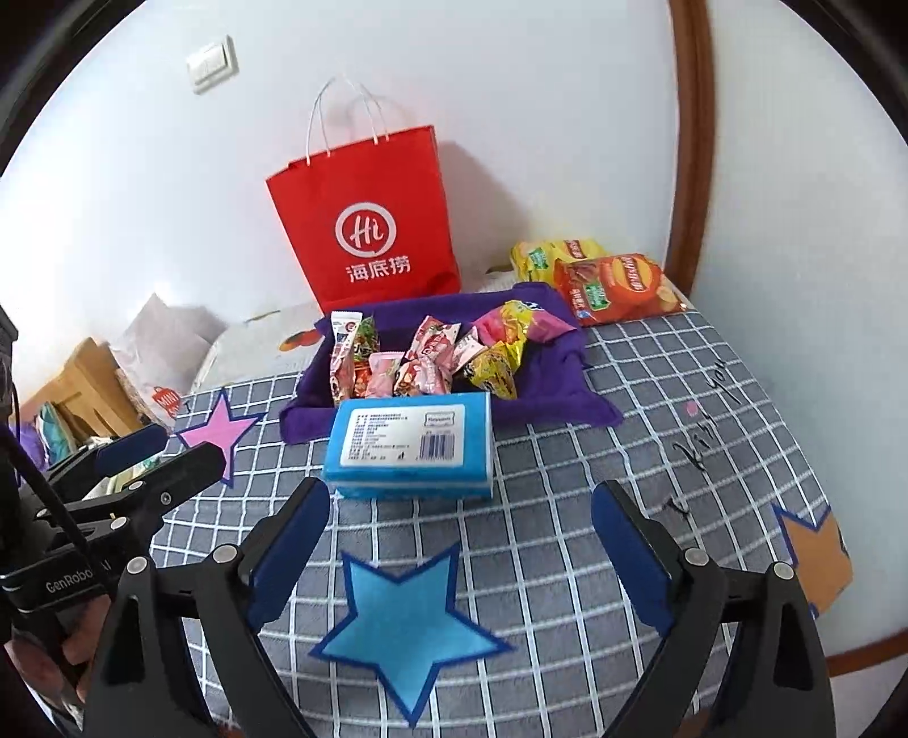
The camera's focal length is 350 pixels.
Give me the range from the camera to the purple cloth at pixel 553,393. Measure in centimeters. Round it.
37 centimetres.
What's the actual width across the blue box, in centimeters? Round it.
10 centimetres.
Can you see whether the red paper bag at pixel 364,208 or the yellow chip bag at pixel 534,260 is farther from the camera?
The yellow chip bag.
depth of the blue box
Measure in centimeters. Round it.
31 centimetres.
